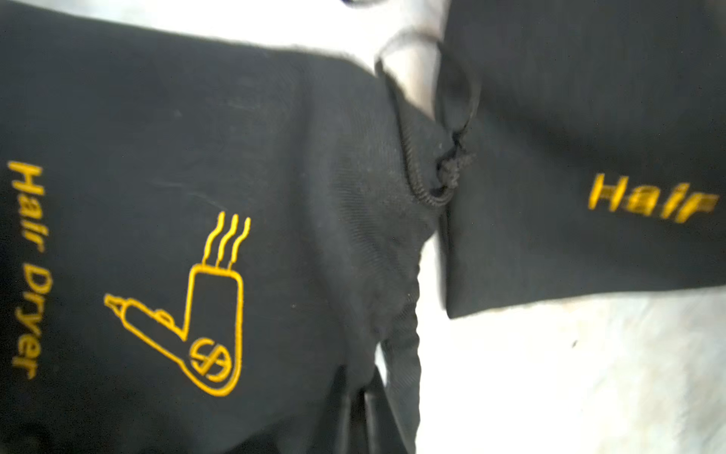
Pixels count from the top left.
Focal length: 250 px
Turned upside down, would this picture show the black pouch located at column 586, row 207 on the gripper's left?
yes
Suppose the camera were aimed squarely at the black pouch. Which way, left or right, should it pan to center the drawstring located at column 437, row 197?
left
